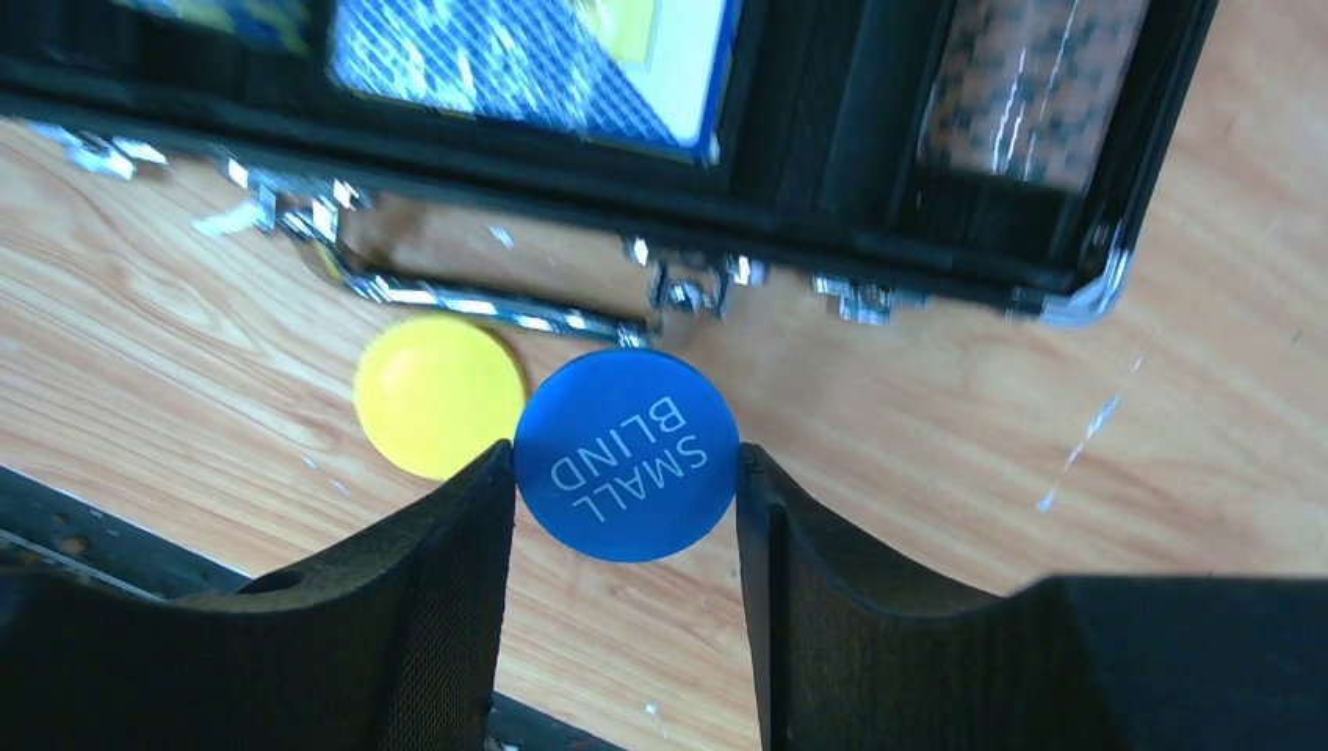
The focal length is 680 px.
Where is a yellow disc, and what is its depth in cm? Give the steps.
Pixel: (440, 387)
Edges: (368, 436), (505, 347)
Size in pixels = √((505 − 368)² + (436 − 347)²) = 163 px
True size ≈ 5.0 cm
Depth = focal length × true size ÷ size in pixels = 680 × 5.0 ÷ 163 = 20.9 cm
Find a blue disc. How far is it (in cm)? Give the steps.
Pixel: (628, 429)
Edges: (626, 349), (626, 560)
Size in pixels = 560 − 349 = 211 px
True size ≈ 4.8 cm
Depth = focal length × true size ÷ size in pixels = 680 × 4.8 ÷ 211 = 15.5 cm
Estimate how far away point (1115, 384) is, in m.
0.206
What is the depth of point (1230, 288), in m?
0.200
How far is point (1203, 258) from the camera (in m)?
0.198
